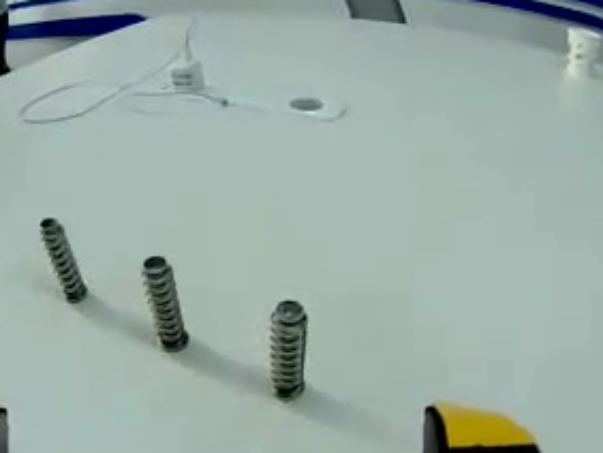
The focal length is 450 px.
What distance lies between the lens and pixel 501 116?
507mm

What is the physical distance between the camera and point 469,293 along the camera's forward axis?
0.270 metres

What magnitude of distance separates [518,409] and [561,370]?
4.1cm

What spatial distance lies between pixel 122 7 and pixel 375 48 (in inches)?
101.00

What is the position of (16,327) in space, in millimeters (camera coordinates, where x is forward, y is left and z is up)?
(234, 174, -67)

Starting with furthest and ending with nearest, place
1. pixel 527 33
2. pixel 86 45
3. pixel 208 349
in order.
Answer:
pixel 527 33 > pixel 86 45 > pixel 208 349

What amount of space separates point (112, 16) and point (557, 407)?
10.769 ft

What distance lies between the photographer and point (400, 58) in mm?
706

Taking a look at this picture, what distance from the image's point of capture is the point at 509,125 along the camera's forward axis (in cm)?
48.6

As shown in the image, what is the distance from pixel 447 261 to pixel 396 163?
0.139m

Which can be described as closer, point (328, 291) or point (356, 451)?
point (356, 451)

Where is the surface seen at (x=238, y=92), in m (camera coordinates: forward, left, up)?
(0.562, 0.079, 0.174)

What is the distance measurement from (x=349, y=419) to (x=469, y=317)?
0.328 ft

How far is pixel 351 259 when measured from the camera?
298mm

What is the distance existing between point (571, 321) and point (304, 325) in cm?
18.5

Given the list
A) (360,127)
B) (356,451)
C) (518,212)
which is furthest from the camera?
(360,127)

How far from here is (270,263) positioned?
29.3cm

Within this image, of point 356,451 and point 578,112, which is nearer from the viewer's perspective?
point 356,451

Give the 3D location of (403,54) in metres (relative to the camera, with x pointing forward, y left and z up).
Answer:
(0.732, -0.186, 0.294)

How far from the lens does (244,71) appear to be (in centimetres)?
64.9

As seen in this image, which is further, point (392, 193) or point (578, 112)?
point (578, 112)

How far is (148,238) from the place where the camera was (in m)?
0.314

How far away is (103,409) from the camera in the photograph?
0.647 ft
